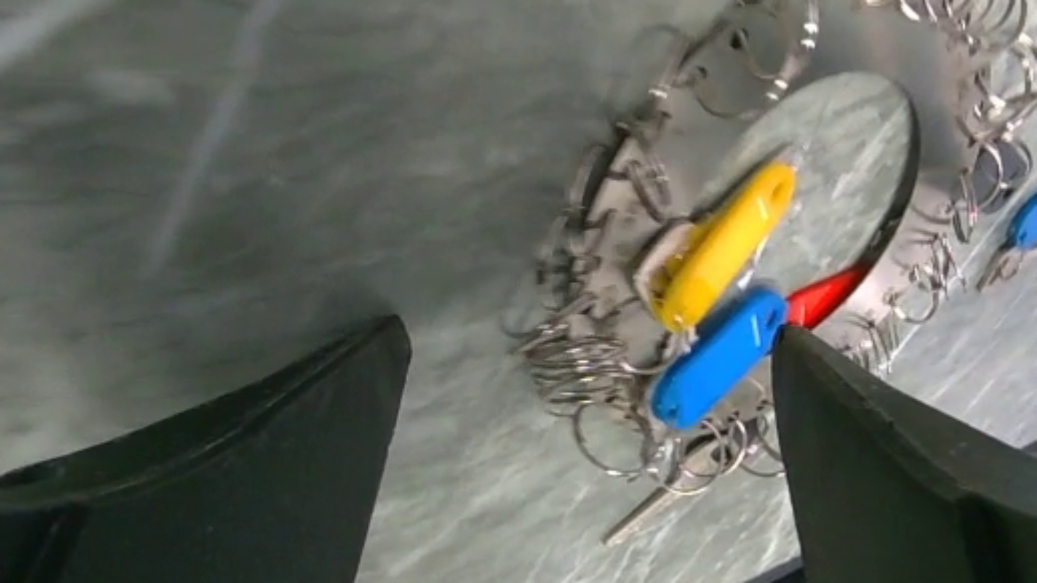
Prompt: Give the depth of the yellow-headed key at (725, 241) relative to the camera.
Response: 18.2 cm

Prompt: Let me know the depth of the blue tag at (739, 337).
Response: 21.1 cm

